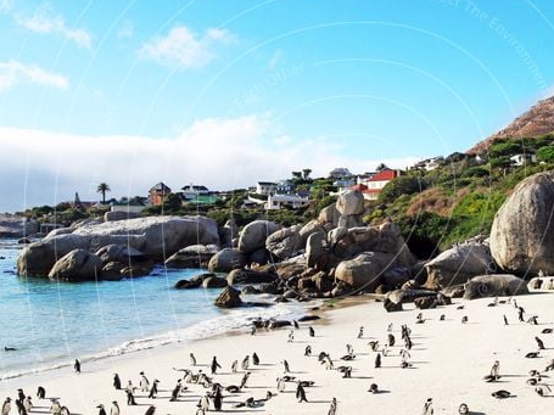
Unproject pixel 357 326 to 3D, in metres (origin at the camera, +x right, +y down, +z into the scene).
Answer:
(3.60, 5.34, 28.43)

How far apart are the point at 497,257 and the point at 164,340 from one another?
21.7 meters

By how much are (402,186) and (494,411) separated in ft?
195

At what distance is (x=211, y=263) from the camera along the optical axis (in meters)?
59.6

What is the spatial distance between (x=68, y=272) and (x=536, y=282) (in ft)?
125

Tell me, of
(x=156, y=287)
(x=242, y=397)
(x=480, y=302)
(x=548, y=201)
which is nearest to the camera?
(x=242, y=397)

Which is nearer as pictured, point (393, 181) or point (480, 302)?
point (480, 302)

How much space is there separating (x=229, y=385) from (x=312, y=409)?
12.8ft

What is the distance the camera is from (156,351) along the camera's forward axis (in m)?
25.8

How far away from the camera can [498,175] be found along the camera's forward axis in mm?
63163

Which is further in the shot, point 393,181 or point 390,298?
point 393,181

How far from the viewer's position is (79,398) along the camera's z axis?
18.3 metres

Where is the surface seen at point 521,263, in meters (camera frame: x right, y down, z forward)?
(14.78, 3.37, 37.67)

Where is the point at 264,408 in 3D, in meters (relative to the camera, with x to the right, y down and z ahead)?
(-0.29, 4.89, 15.58)

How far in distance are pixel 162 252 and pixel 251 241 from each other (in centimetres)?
1170

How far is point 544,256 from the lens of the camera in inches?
1455

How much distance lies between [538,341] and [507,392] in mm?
5306

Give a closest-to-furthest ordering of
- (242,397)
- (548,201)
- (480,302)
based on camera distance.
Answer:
1. (242,397)
2. (480,302)
3. (548,201)

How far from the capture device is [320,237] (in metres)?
45.9

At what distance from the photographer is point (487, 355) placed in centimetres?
1909

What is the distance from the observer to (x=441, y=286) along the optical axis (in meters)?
38.2

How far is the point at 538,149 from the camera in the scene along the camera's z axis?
6958cm
